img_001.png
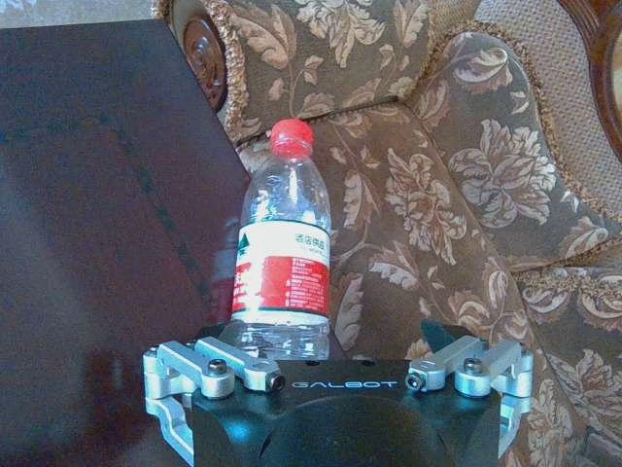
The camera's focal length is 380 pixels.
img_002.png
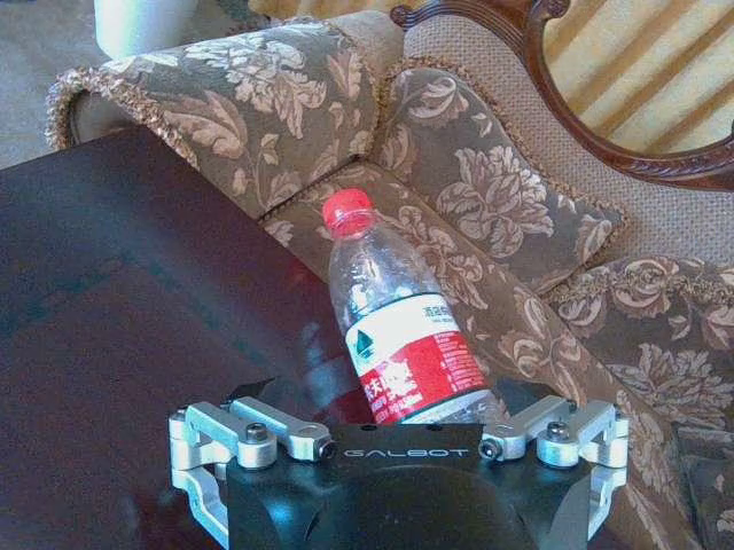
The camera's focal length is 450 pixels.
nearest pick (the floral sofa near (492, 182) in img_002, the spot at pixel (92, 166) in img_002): spot at pixel (92, 166) in img_002
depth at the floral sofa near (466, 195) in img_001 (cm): 108
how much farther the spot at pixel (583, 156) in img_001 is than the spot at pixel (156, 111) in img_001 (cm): 78
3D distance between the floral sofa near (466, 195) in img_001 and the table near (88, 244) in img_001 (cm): 103
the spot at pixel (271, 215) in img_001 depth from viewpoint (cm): 25
